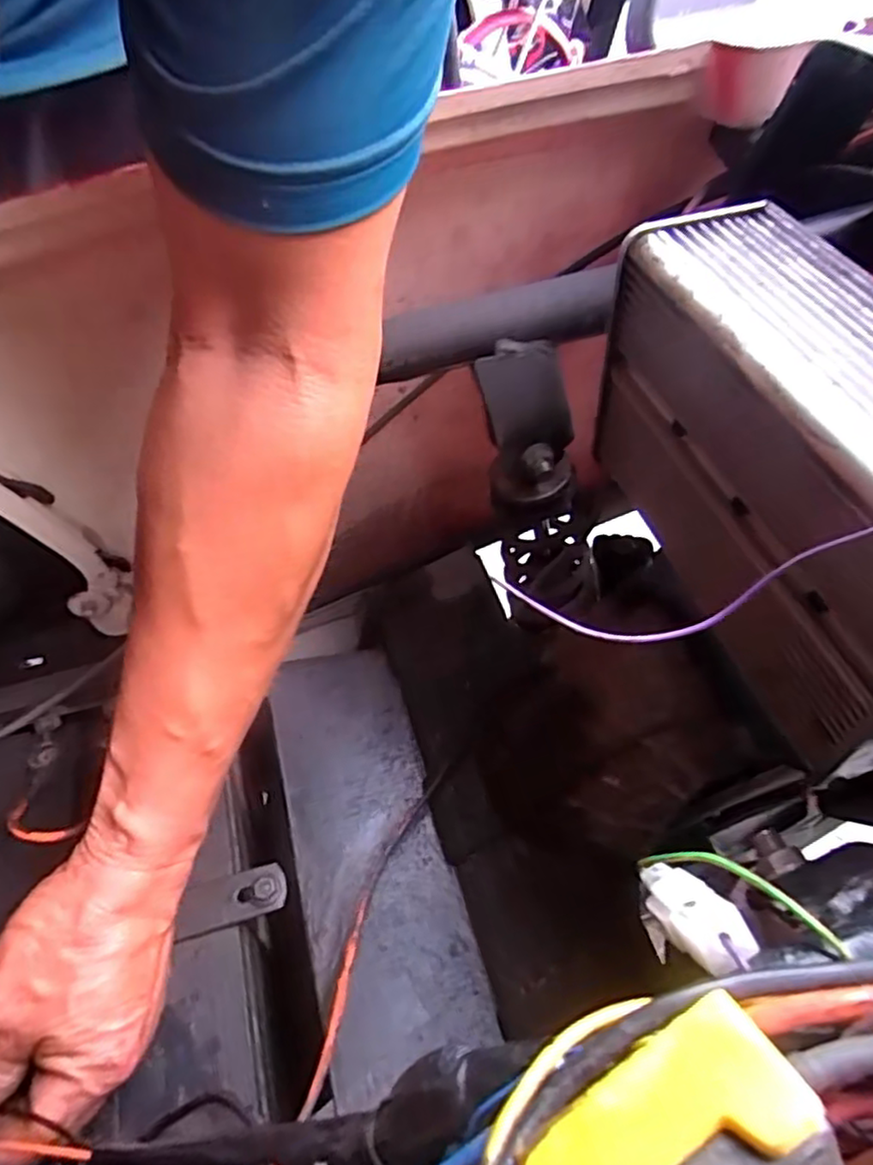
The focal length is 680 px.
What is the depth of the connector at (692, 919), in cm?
15.0
